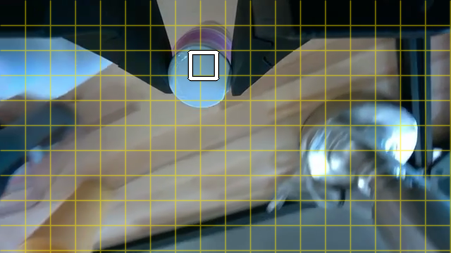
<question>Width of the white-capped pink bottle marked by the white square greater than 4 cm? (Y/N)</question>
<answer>N</answer>
